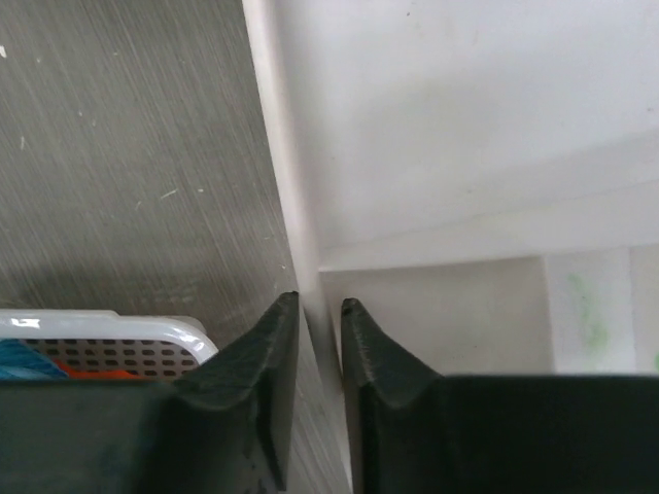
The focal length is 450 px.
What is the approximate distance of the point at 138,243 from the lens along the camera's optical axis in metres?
0.35

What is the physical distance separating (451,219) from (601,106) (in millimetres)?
63

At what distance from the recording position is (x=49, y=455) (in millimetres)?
30

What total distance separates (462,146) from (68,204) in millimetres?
313

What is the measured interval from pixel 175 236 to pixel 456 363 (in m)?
0.25

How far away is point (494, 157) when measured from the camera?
0.16 meters

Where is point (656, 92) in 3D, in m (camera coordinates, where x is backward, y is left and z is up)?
(-0.149, -0.110, 0.052)

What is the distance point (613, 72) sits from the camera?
0.487 ft

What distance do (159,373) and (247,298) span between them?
0.10 m

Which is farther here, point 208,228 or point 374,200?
point 208,228

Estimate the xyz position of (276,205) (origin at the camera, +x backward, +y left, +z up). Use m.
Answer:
(-0.348, 0.041, 0.032)

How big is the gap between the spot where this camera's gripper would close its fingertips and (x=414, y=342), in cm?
4.6

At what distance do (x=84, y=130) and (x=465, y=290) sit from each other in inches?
12.00

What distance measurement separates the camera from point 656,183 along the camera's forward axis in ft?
0.51

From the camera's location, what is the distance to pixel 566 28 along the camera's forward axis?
146 mm

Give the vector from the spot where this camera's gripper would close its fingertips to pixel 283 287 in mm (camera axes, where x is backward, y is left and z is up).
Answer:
(-215, 34, -13)

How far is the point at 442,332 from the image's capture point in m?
0.17

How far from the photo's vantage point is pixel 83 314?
0.26 metres

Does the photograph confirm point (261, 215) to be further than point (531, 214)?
Yes

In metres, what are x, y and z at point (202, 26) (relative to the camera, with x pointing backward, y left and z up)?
(-0.318, 0.091, 0.158)

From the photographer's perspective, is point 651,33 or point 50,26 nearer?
point 651,33

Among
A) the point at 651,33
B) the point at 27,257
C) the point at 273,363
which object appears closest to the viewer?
the point at 273,363

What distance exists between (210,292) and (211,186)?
3.40 inches

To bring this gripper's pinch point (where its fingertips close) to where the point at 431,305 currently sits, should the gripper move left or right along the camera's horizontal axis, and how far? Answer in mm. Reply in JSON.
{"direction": "right", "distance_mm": 43}

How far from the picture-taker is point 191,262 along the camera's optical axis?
14.05 inches

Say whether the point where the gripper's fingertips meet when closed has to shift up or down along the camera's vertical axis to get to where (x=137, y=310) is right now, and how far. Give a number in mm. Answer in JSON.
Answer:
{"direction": "down", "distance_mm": 32}

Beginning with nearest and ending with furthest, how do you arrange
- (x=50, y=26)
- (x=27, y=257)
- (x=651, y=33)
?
(x=651, y=33) < (x=50, y=26) < (x=27, y=257)
